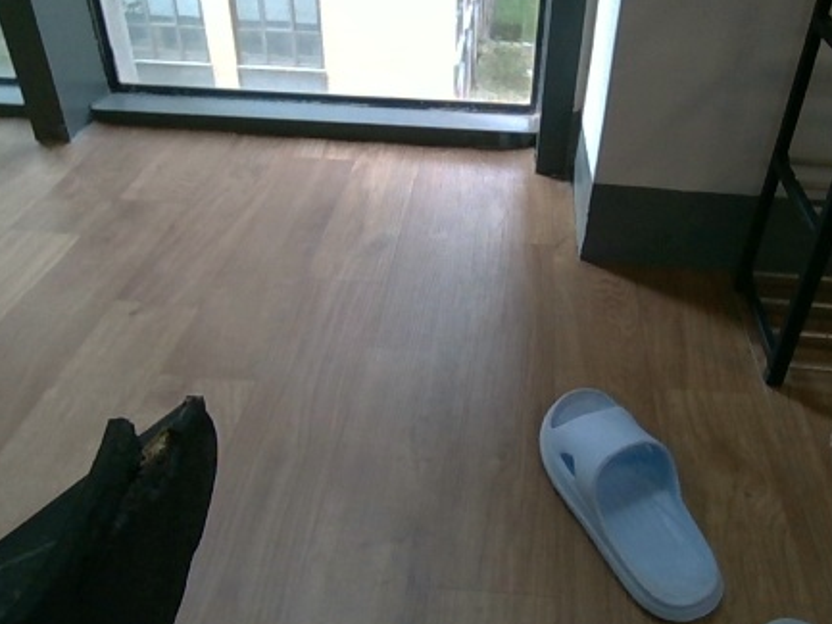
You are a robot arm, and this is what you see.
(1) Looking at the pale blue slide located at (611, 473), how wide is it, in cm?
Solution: Somewhere near 9.5 cm.
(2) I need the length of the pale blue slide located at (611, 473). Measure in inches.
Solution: That's around 9.4 in.
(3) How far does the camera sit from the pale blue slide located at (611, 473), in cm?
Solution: Roughly 68.6 cm from the viewpoint.
